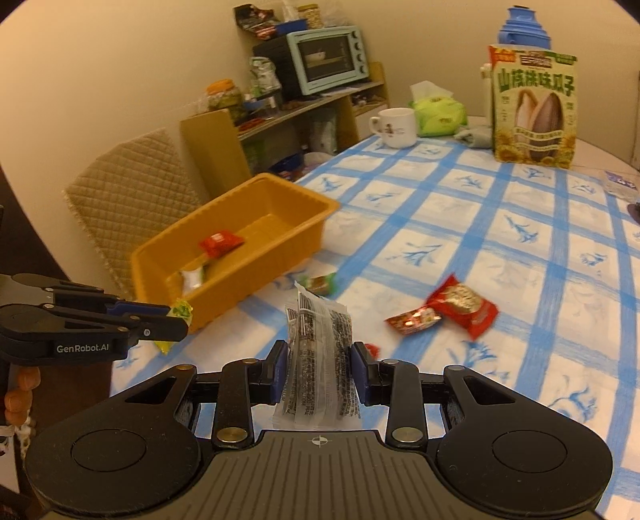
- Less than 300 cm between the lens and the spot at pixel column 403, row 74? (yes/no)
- Yes
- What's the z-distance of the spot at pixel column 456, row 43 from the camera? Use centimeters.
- 86.9 cm
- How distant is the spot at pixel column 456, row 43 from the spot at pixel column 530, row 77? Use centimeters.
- 82.7 cm
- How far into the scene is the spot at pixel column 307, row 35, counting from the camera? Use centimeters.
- 93.5 cm
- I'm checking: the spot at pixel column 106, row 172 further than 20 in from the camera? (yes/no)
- Yes
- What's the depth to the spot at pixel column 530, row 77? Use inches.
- 13.8 in
